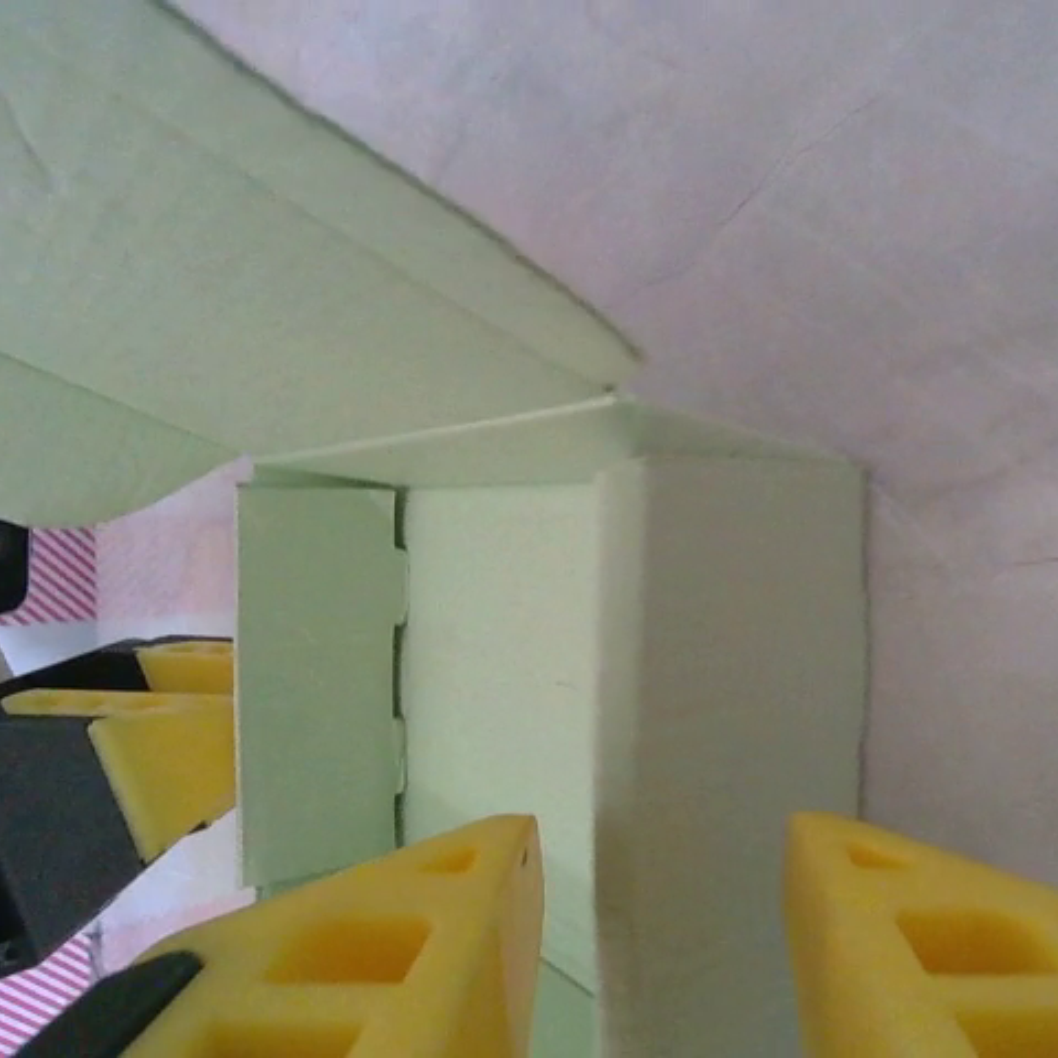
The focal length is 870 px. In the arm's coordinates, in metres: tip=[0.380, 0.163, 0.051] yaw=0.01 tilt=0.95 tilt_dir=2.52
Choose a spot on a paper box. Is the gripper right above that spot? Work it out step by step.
Paper box: pixel (552, 596)
Spot straight below the gripper: (707, 844)
Gap right in the image: about -0.073 m
Gap up in the image: about 0.027 m
Image right, in the arm's axes = (cos(yaw), sin(yaw)) = (cos(0.01), sin(0.01)) = (1.000, 0.010)
Image up, in the arm's axes = (-sin(yaw), cos(yaw)) = (-0.010, 1.000)
Move = gap right * image right + gap up * image up = -0.073 * (1.000, 0.010) + 0.027 * (-0.010, 1.000) = (-0.073, 0.026) m
Goal = tip + move = (0.380, 0.163) + (-0.073, 0.026) = (0.307, 0.189) m
Length of the move = sqrt((-0.073)^2 + 0.026^2) = 0.077 m
Lined up (within 0.02 m)? 0.077 >= 0.02, so no
